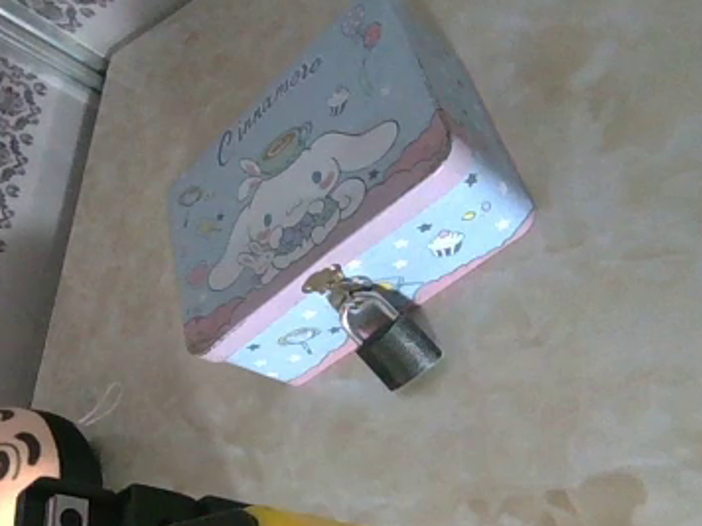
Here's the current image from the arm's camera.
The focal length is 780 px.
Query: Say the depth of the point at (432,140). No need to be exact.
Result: Somewhere near 34 cm.
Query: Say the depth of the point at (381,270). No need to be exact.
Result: Somewhere near 38 cm.
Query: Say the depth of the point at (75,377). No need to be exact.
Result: Somewhere near 62 cm.
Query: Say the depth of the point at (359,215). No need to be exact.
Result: Somewhere near 35 cm.
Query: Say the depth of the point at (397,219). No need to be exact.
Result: Somewhere near 35 cm.
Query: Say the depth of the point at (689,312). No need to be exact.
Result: Somewhere near 32 cm.
